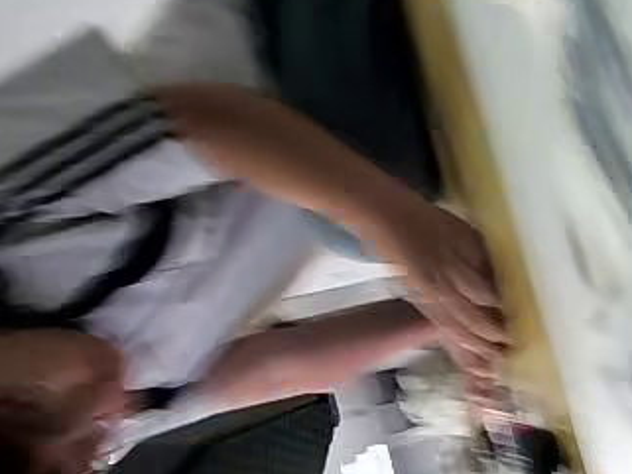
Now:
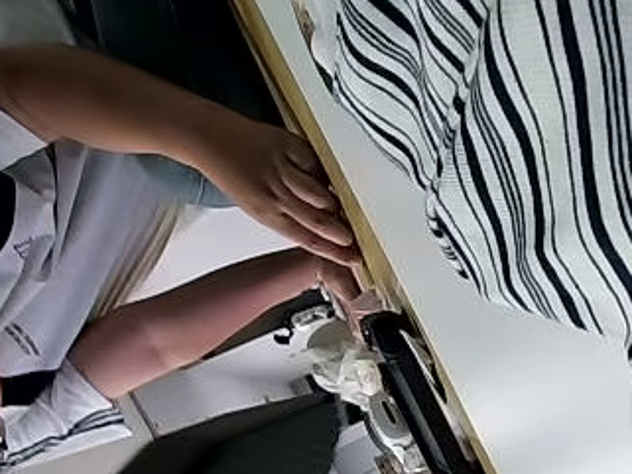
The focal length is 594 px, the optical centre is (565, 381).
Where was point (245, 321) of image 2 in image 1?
[364, 366]
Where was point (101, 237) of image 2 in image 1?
[247, 265]
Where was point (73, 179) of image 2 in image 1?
[231, 213]
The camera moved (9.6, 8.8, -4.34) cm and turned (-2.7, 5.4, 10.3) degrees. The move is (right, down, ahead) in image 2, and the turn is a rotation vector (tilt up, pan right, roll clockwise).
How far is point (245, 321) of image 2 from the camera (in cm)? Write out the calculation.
In image 1: (364, 366)
Lens distortion: small
Corrected for the turn = (364, 366) rotated by (2.7, -5.4, -10.3) degrees = (297, 380)
Parallax in y = 380 - 321 = 59 px
Pixels from centre = 380 - 381 = -1 px
Depth = (focal length * move down - pixels from centre * move ahead) / parallax = (594 * 8.8 - (-1) * (-4.34)) / 59 = (5227.2 - 4.34) / 59 = 5222.86 / 59 = 88.5 cm
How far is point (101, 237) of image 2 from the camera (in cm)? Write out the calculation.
In image 1: (247, 265)
Lens distortion: small
Corrected for the turn = (247, 265) rotated by (2.7, -5.4, -10.3) degrees = (148, 296)
Parallax in y = 296 - 237 = 59 px
Pixels from centre = 296 - 381 = -85 px
Depth = (focal length * move down - pixels from centre * move ahead) / parallax = (594 * 8.8 - (-85) * (-4.34)) / 59 = (5227.2 - 368.9) / 59 = 4858.3 / 59 = 82.3 cm
